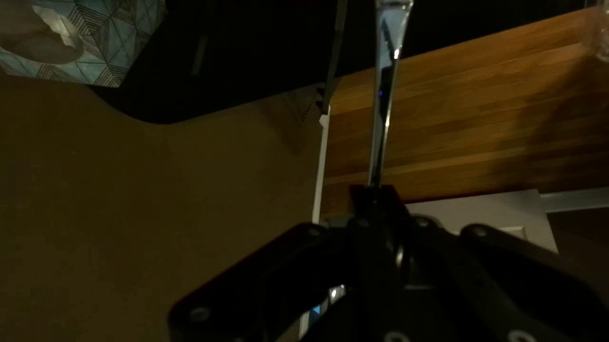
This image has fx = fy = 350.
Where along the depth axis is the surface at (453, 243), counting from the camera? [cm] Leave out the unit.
11.0
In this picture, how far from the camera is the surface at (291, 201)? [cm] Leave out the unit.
108.1
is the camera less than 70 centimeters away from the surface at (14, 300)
yep
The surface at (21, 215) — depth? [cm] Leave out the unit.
43.6
